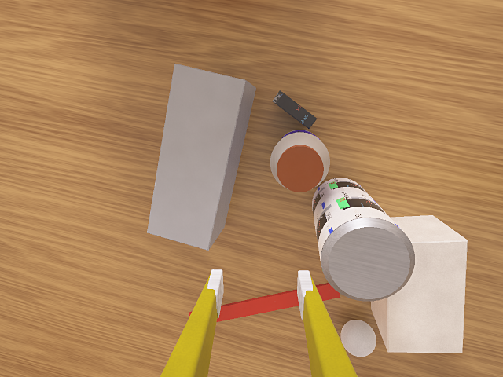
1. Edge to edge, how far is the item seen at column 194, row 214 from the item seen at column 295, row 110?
2 cm
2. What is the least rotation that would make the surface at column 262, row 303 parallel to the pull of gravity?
90°
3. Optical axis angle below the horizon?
75°
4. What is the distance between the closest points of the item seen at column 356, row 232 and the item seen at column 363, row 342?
10 cm
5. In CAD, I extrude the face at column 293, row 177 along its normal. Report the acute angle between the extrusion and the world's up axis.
0°
